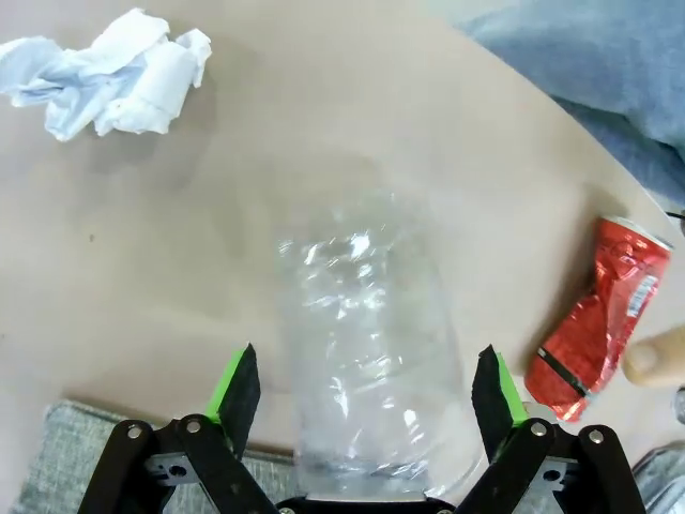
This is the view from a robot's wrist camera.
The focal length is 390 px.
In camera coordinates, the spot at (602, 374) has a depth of 7.2 inches.
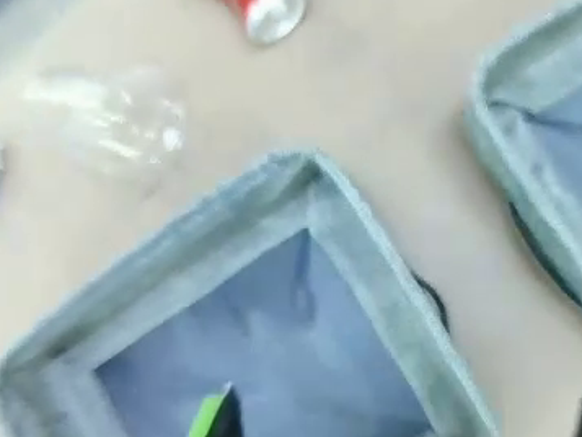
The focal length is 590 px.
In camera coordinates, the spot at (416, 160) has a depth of 15.3 inches.
